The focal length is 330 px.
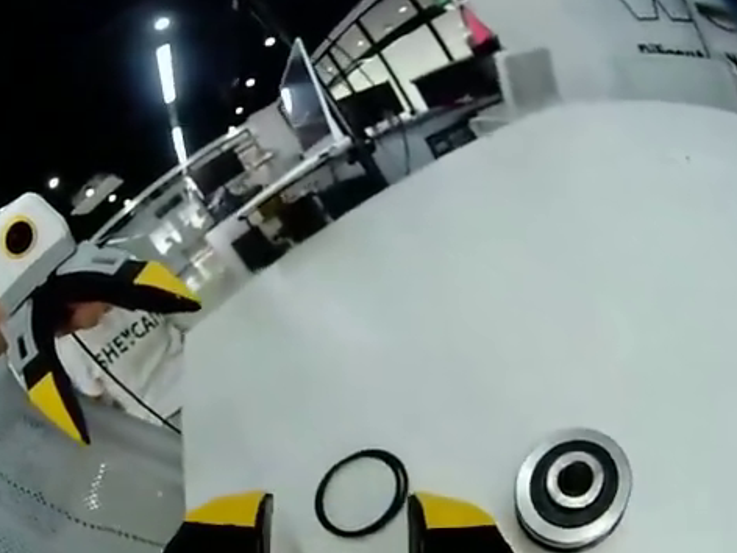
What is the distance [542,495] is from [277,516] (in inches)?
4.93

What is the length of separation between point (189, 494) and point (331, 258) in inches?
12.22

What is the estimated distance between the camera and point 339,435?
0.530ft

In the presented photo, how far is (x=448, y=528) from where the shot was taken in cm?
6.0

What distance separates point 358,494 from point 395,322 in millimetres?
125

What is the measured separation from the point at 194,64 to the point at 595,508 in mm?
4041

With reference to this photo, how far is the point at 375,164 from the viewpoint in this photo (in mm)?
753

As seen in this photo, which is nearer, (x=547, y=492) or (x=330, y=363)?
(x=547, y=492)

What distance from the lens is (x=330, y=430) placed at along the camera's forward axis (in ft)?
0.550

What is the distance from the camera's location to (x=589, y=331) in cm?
14.4

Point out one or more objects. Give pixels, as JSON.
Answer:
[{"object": "ring", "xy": [361, 492]}]

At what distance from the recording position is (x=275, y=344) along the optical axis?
11.23 inches

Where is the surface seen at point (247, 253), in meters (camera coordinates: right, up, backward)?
(-1.355, 0.285, -3.562)

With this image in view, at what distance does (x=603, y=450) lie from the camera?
0.251 feet

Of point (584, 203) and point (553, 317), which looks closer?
point (553, 317)

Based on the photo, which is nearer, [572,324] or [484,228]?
[572,324]

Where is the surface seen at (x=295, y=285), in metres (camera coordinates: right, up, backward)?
(-0.087, -0.010, -0.391)

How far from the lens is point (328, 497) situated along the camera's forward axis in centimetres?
12.9
